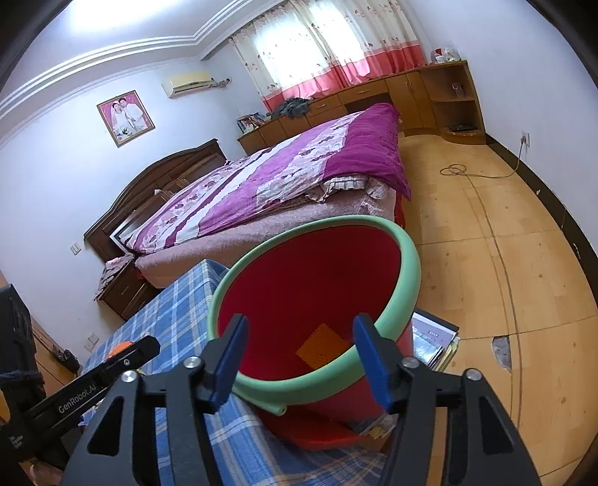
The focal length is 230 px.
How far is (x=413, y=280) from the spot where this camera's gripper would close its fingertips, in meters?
0.095

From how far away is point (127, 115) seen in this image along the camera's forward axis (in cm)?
164.0

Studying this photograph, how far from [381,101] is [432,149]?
994 millimetres

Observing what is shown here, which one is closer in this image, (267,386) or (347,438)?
(267,386)

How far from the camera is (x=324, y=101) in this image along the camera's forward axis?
7.819ft

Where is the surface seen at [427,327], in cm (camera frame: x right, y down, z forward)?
(24.4, 13.0, 38.1)

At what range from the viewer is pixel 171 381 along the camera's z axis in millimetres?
61

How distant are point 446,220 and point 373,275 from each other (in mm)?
972

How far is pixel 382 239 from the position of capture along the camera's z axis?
255mm

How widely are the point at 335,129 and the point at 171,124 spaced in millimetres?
2234

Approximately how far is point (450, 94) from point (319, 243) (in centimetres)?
240.1

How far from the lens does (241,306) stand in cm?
31.2

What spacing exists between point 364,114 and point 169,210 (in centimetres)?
178.7

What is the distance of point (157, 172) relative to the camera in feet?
6.629

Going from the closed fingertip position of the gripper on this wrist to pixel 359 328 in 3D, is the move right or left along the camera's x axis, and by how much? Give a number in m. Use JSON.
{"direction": "right", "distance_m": 0.028}

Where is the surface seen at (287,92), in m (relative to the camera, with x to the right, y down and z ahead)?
(-0.188, -2.449, 2.707)

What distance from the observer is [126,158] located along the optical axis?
1.727 metres

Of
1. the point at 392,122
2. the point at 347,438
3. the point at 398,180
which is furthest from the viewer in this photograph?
the point at 392,122

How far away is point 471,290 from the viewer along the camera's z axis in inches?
26.67

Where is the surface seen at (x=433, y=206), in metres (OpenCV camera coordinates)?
(0.769, -0.309, 1.136)

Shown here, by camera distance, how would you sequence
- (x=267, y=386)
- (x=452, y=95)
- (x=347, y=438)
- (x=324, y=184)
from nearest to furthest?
(x=267, y=386) < (x=347, y=438) < (x=324, y=184) < (x=452, y=95)

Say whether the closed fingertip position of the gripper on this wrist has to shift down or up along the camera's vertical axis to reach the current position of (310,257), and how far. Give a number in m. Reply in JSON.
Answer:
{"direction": "up", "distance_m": 0.041}

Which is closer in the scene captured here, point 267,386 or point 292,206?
point 267,386

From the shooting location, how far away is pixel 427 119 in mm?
1907

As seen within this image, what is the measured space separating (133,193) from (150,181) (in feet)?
0.818

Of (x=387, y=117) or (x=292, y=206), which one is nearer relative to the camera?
(x=292, y=206)

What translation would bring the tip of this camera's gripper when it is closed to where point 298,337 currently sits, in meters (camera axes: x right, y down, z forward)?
(-0.003, 0.105, 0.275)
